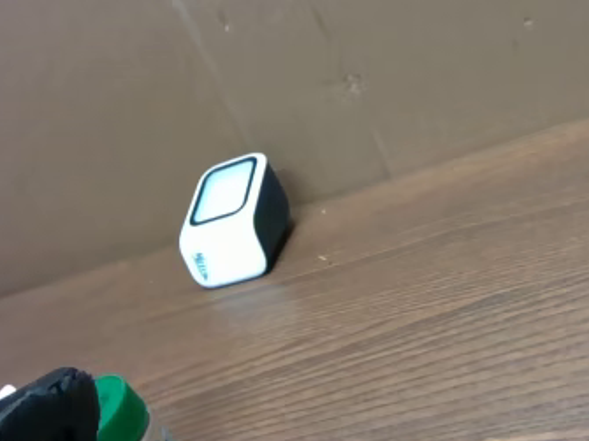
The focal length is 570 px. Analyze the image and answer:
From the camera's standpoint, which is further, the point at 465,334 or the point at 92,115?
the point at 92,115

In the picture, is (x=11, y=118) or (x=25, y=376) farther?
(x=11, y=118)

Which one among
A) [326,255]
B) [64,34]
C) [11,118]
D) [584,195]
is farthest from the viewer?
[11,118]

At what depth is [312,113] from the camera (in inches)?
25.37

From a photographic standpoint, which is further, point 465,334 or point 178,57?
point 178,57

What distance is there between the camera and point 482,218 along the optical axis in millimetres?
479

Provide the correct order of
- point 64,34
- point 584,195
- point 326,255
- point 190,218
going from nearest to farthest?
point 584,195 → point 326,255 → point 190,218 → point 64,34

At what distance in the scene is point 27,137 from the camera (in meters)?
0.79

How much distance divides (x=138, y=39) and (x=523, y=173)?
1.459 ft

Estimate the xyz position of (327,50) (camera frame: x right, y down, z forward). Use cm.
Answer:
(3.7, -18.1, 59.9)

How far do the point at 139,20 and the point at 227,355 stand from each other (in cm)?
38.4

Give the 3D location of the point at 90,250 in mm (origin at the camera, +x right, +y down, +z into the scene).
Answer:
(-283, 41, 873)

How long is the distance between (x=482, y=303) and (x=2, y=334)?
0.64 m

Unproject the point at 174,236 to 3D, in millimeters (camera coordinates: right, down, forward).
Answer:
(-155, 20, 807)

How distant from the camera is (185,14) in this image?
2.063 ft

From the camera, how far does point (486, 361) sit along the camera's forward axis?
341mm

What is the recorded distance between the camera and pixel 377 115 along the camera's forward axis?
2.036 feet

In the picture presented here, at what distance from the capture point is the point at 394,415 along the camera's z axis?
0.34 metres

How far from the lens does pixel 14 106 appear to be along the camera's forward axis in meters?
0.77

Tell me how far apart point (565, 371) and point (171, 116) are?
0.54m

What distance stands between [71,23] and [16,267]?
1.403 feet

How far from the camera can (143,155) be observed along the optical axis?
0.75 meters

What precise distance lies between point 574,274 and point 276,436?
223 mm
